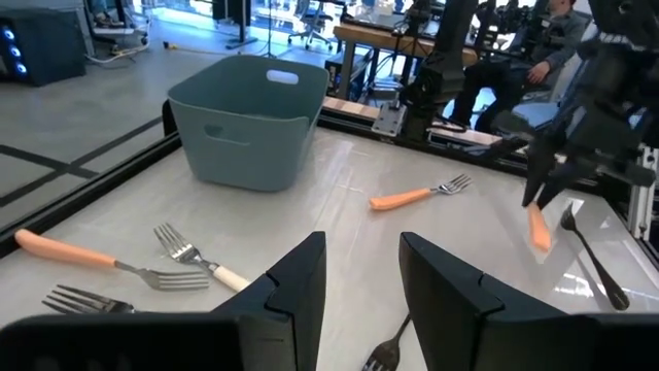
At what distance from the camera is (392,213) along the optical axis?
0.487m

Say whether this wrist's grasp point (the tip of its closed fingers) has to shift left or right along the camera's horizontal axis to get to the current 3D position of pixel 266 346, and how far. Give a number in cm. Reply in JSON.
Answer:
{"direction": "left", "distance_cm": 1.9}

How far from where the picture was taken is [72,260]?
13.03 inches

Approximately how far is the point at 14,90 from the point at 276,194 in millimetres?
2840

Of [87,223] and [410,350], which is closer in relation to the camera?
[410,350]

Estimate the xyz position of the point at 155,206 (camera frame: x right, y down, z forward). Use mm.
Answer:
(-225, 23, 423)

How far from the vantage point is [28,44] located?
2237 millimetres

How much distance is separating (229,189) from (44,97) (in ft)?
8.578

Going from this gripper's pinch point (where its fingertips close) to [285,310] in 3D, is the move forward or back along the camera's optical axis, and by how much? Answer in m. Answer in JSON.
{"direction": "back", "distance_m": 0.051}

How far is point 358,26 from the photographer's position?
1846 mm

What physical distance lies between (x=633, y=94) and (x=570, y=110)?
0.060 meters

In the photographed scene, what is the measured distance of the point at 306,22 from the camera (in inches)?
148.62

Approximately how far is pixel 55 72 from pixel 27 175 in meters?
1.361

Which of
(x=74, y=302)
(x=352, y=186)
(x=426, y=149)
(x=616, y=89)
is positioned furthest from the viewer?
(x=426, y=149)

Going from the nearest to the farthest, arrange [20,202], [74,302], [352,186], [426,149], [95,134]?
[74,302], [352,186], [426,149], [20,202], [95,134]

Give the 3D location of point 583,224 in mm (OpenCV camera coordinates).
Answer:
(413, 58, 542)

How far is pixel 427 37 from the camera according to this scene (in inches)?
68.87

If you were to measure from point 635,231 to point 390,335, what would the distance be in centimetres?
47.0

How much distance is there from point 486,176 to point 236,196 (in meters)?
0.454

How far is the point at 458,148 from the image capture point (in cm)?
65.5

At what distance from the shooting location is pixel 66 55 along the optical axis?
250.7 cm

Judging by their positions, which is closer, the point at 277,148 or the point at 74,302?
the point at 74,302

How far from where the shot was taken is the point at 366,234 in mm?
441

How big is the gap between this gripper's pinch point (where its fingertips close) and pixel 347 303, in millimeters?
261

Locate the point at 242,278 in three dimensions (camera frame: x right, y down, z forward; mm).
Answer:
(-93, 93, 345)

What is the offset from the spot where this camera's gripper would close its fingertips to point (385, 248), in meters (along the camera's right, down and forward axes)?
(0.058, 0.057, 0.315)

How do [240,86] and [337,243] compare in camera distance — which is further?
[240,86]
